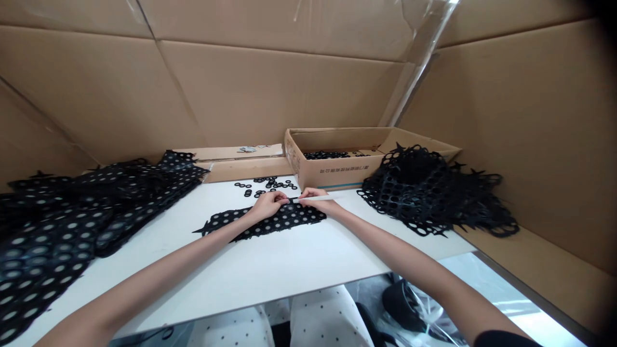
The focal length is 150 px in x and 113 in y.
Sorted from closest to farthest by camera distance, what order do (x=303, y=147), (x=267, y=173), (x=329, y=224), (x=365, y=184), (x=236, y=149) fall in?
(x=329, y=224) < (x=365, y=184) < (x=267, y=173) < (x=303, y=147) < (x=236, y=149)

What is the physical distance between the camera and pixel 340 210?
1.170ft

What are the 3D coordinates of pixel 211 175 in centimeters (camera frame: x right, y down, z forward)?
(-31.8, 1.4, 53.1)

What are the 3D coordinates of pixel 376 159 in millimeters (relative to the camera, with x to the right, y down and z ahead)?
(197, -48, 400)

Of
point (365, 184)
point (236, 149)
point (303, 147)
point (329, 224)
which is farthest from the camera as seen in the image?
point (236, 149)

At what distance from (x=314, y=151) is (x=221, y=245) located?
21.22 inches

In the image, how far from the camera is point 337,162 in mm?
384

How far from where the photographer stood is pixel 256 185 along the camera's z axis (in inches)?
19.46

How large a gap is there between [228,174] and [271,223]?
0.30m

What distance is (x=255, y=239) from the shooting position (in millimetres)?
321

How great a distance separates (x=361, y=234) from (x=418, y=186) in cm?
23.1

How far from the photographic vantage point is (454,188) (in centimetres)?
38.2

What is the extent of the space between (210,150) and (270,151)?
284 millimetres

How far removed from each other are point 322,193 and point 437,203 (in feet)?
0.90

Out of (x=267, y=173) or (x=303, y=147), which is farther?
(x=303, y=147)

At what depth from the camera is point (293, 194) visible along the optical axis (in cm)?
46.6

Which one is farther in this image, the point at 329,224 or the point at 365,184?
the point at 365,184

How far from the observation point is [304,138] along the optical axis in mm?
611

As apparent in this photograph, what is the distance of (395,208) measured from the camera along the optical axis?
388 millimetres

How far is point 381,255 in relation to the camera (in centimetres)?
28.7

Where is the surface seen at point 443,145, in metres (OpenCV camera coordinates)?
(0.466, -0.119, 0.498)

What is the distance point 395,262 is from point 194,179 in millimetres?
566
